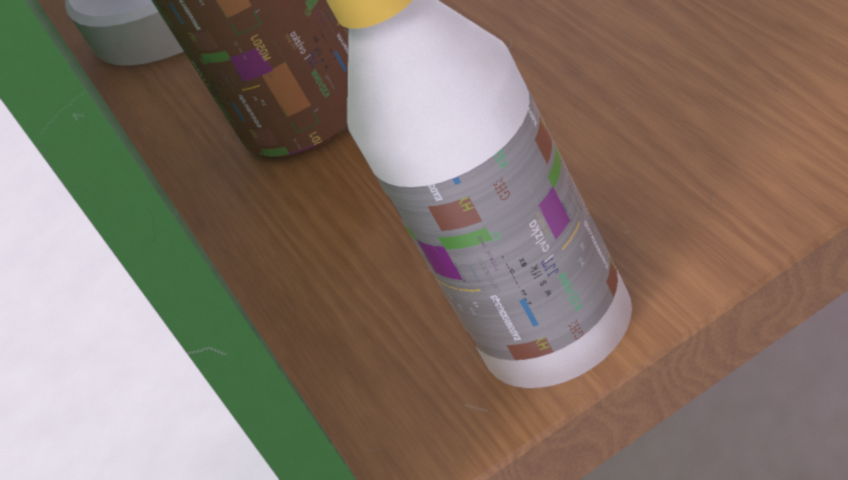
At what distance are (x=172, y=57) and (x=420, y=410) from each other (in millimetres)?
356

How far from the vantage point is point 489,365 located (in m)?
0.629

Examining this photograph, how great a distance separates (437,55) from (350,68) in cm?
3.2

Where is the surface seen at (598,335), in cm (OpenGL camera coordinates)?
(6.2, -3.4, -61.1)

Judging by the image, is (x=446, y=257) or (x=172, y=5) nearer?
(x=446, y=257)

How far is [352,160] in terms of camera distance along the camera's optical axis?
0.781m

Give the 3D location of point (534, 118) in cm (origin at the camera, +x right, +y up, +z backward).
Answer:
(3.7, 4.0, -57.3)

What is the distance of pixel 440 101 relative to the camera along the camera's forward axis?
54.6cm

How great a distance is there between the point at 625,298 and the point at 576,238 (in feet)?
0.143

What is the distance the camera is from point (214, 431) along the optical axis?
1670 mm

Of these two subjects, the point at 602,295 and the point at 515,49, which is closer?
the point at 602,295

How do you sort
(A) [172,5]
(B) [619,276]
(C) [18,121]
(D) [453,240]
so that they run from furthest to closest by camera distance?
(A) [172,5] → (B) [619,276] → (D) [453,240] → (C) [18,121]

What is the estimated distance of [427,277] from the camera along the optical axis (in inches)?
27.34

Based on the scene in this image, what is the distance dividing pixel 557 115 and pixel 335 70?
0.356 ft

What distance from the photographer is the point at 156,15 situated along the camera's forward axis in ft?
2.972

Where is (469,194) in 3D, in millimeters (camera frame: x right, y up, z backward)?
(15, 15, -563)

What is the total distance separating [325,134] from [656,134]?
0.166 metres

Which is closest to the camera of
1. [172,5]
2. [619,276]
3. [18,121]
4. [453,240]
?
[18,121]

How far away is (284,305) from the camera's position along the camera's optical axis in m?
0.722

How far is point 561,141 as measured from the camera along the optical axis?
0.723m

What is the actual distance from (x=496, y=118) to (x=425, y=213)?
42mm

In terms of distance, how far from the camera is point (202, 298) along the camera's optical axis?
50.9 cm
